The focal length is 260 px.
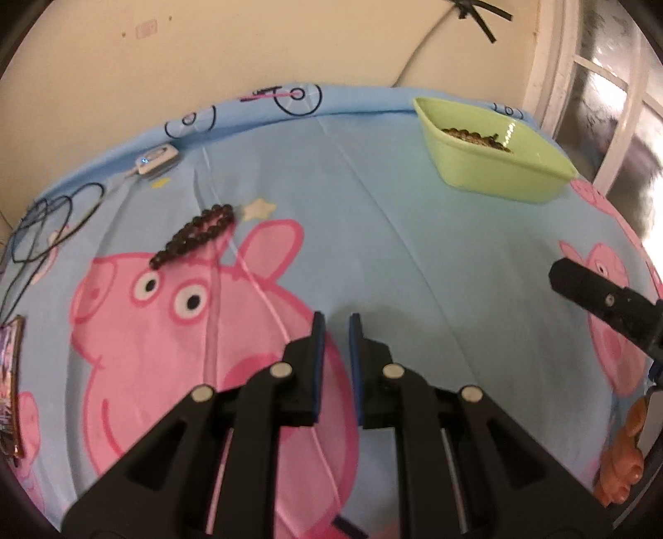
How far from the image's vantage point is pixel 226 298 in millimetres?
141

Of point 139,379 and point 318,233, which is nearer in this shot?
point 139,379

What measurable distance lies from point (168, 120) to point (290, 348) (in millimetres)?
384

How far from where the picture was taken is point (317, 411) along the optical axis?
0.068 metres

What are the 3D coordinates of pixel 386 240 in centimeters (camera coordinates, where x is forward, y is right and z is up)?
(16.9, 3.6, 1.6)

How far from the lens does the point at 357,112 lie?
0.335m

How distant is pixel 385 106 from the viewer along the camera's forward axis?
0.333 metres

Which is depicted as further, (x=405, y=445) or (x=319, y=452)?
(x=319, y=452)

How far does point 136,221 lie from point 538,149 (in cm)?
45.7

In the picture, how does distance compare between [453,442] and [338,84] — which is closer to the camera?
[453,442]

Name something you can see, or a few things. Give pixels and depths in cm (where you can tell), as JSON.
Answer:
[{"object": "green bowl", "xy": [497, 166], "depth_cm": 17.3}, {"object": "dark bracelet", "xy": [193, 235]}, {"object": "blue sheet", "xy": [373, 232], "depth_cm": 17.4}]

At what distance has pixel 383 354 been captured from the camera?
93 mm

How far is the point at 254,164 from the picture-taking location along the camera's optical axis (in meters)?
0.238

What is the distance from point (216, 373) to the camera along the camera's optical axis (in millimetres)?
113

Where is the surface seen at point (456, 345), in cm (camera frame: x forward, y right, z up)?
(12.2, 6.6, -4.4)

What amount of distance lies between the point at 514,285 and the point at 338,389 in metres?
0.134

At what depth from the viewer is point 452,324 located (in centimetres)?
13.0

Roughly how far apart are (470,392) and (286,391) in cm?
5.9
